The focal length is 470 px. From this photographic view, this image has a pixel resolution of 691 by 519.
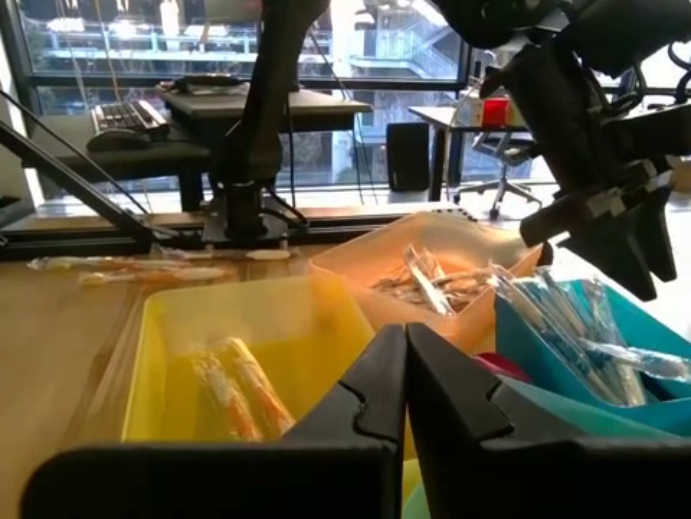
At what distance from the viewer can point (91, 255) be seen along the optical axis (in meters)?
0.675

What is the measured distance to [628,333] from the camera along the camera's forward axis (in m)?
0.434

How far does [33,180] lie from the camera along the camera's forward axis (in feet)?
10.464

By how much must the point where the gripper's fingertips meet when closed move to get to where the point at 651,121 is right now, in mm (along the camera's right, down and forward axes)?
(199, -115, 207)

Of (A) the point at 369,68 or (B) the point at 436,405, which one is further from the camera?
(A) the point at 369,68

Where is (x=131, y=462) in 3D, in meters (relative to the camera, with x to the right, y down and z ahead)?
(-0.016, 0.015, 0.035)

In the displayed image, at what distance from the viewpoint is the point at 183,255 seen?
25.96 inches

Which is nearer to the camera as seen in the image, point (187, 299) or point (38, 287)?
point (187, 299)

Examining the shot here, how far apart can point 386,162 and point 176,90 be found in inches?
90.52

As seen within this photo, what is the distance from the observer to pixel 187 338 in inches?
18.06

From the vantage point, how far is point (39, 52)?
3.178m

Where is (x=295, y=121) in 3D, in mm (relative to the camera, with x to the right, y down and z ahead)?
(-124, -347, 1187)

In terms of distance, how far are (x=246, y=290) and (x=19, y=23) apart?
12.038 ft

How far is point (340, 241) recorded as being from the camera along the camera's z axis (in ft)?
2.438

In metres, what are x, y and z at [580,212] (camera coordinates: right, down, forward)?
(0.155, -0.031, 0.301)

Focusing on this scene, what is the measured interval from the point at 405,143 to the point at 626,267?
3.191 meters

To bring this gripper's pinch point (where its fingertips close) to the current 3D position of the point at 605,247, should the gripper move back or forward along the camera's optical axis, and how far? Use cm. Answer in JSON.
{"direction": "forward", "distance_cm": 23.0}

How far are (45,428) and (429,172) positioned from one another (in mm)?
3281

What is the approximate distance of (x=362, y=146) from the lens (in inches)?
142.10

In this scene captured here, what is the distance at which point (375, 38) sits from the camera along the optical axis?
3354 mm

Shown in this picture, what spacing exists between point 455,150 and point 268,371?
3.433 m

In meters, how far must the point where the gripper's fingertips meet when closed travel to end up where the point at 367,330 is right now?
0.292

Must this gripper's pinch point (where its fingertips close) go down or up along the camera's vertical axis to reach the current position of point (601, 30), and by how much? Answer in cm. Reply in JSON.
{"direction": "up", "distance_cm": 17.6}

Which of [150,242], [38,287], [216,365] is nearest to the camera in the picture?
[216,365]

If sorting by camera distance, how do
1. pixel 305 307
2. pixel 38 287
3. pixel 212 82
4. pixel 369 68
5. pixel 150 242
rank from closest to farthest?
pixel 305 307, pixel 38 287, pixel 150 242, pixel 212 82, pixel 369 68

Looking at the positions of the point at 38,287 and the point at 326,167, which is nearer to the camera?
the point at 38,287

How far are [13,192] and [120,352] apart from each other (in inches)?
132.96
